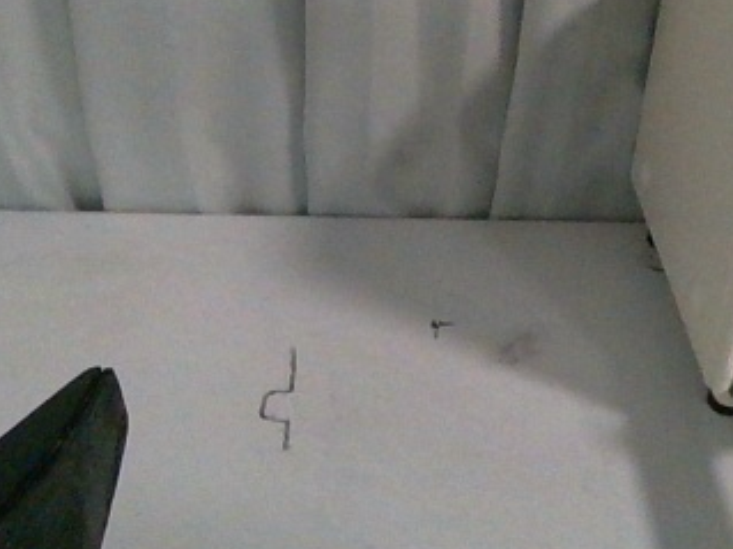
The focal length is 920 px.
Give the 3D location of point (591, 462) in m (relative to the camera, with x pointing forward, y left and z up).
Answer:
(0.433, -0.105, -0.087)

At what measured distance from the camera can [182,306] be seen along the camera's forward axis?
51.9 centimetres

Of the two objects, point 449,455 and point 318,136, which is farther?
point 318,136

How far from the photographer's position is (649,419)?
453 millimetres

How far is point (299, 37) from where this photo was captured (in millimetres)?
516

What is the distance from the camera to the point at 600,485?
422mm

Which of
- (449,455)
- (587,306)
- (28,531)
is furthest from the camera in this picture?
(587,306)

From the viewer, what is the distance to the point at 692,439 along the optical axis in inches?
17.38

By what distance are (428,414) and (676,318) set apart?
0.160m

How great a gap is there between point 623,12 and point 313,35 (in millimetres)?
173

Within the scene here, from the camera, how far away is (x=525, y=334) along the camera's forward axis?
1.654ft

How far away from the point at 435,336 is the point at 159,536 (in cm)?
17.8

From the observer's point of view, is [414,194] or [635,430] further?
[414,194]

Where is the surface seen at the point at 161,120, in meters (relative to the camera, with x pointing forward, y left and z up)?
(0.549, 0.123, 0.093)

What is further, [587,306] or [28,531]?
[587,306]

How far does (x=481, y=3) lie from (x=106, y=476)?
44.3cm

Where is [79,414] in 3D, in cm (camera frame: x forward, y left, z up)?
(9.1, 2.8, -1.3)

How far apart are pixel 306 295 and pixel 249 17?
6.30 inches

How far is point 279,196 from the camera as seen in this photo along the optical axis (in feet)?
1.930

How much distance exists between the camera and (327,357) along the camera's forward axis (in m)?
0.490

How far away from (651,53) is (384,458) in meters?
0.271

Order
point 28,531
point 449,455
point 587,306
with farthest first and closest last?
1. point 587,306
2. point 449,455
3. point 28,531

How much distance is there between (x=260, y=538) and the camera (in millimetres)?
401
